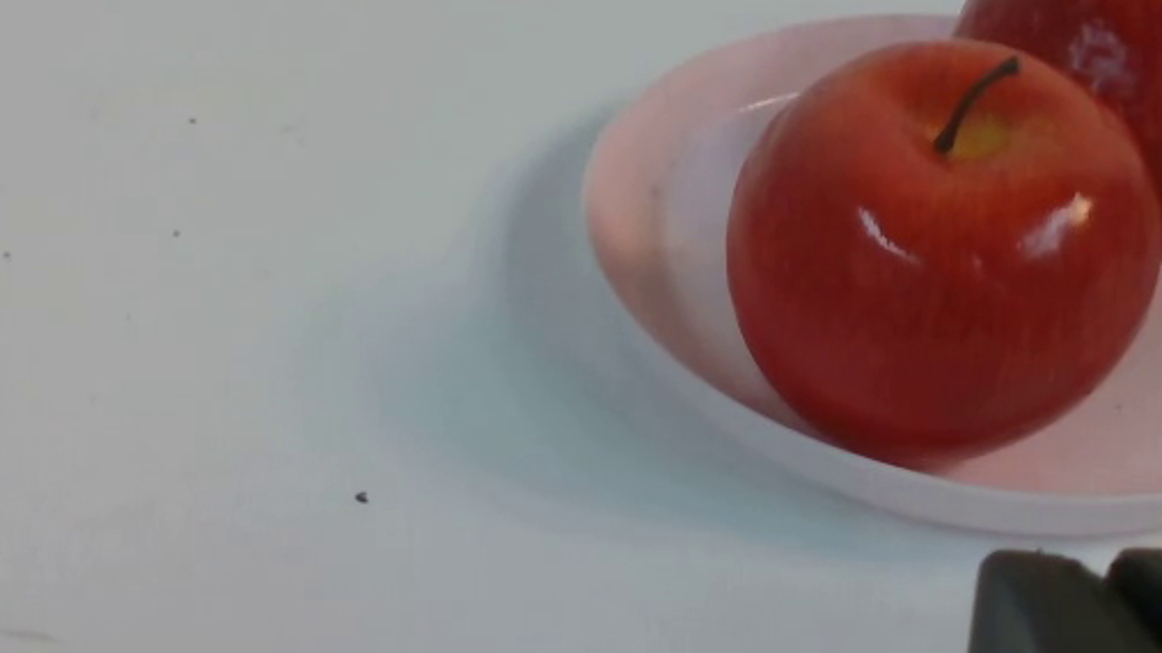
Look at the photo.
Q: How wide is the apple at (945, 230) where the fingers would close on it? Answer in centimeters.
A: I'd say 7.7 cm.
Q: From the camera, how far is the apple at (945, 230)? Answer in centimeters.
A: Roughly 23.5 cm from the viewpoint.
